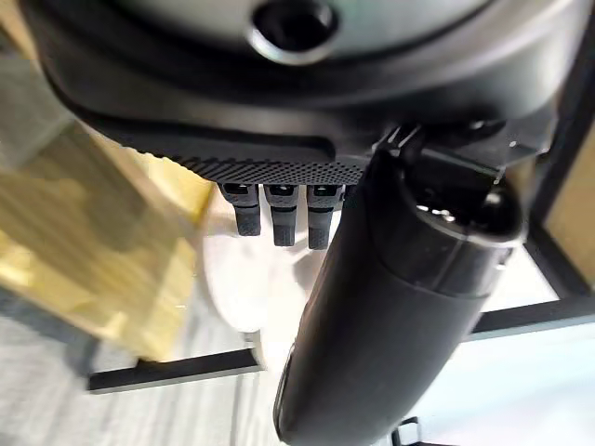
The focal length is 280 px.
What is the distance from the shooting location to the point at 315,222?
176 mm

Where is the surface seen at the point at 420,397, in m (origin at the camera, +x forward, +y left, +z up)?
(0.073, -0.028, -0.042)

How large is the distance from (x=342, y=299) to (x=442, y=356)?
0.026m

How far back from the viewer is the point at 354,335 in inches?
2.48

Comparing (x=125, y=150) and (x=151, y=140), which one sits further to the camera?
(x=125, y=150)

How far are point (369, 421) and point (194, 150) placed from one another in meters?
0.081

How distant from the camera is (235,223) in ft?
0.736

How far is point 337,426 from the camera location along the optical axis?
7.8 centimetres

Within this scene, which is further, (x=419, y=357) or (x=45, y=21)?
(x=419, y=357)

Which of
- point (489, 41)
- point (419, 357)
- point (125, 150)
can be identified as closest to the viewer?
point (489, 41)

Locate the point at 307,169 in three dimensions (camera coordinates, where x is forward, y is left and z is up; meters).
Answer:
(0.081, 0.001, 0.018)

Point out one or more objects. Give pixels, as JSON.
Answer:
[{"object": "pale slipper", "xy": [232, 289]}]

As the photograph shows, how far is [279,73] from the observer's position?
0.046 metres

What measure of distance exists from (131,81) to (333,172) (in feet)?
0.163

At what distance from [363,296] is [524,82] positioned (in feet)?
0.151

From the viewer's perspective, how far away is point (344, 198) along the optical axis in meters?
0.151

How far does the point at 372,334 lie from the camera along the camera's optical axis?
6.1 cm

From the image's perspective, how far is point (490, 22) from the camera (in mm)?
39
